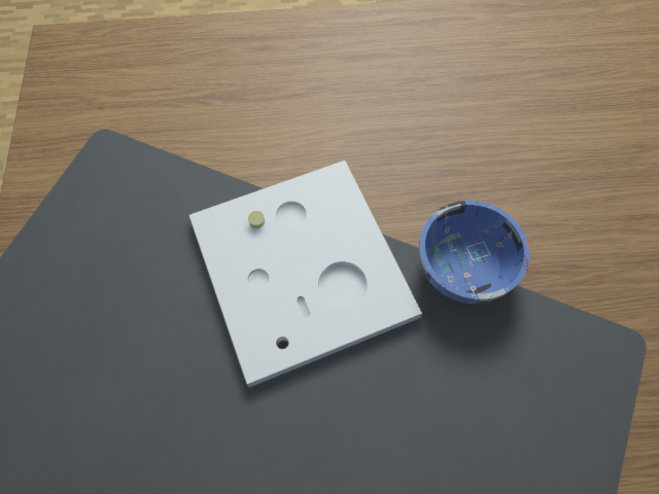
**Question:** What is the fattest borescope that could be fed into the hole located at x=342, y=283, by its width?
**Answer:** 0.040 meters

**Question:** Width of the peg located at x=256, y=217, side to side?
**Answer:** 0.014 meters

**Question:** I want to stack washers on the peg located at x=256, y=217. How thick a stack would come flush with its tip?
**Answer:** 0.007 meters

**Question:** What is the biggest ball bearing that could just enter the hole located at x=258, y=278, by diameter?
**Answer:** 0.018 meters

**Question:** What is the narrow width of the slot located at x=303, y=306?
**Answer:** 0.006 meters

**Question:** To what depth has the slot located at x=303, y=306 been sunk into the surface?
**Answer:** 0.004 meters

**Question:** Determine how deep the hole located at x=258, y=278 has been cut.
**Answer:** 0.004 meters

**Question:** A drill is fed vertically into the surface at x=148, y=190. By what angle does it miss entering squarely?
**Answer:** 0°

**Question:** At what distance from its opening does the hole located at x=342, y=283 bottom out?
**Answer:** 0.007 meters

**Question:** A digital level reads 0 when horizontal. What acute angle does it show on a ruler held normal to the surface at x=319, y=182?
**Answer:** 90°

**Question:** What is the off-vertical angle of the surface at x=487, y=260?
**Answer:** 90°

